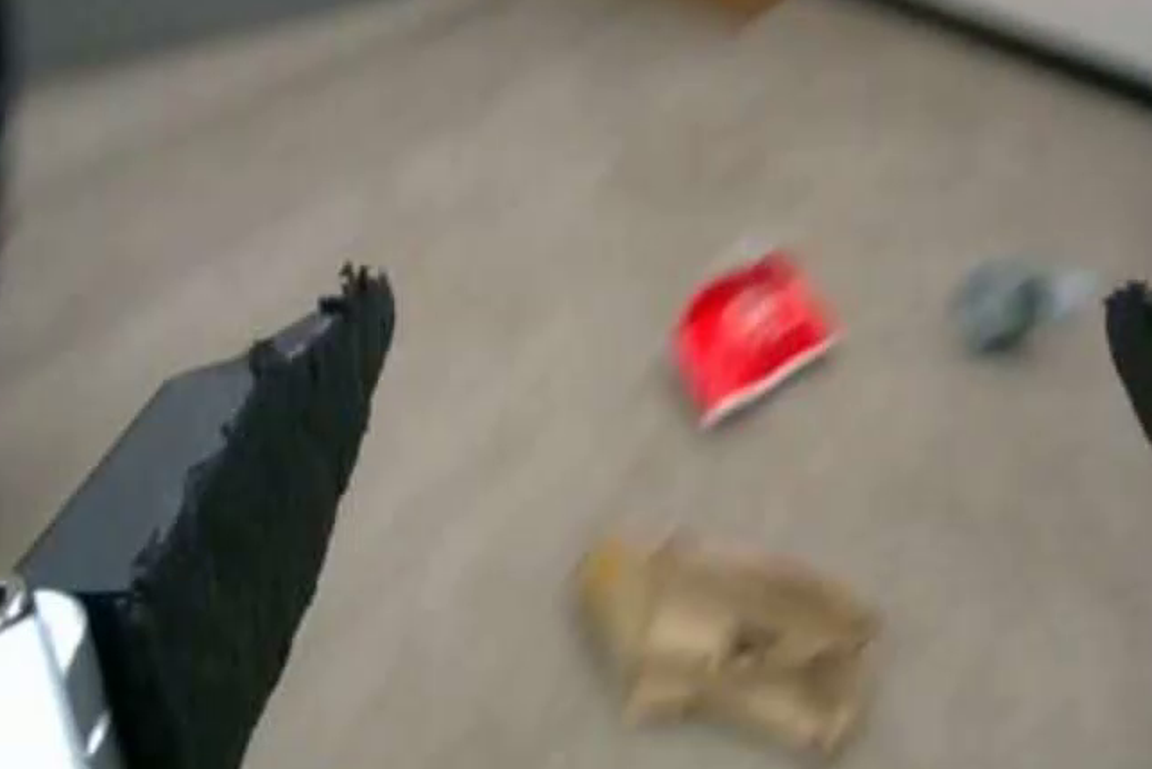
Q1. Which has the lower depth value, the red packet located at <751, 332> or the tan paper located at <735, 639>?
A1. tan paper

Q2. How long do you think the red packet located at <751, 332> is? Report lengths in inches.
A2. 5.9

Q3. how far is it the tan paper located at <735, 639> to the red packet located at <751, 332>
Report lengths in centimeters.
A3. 26.0

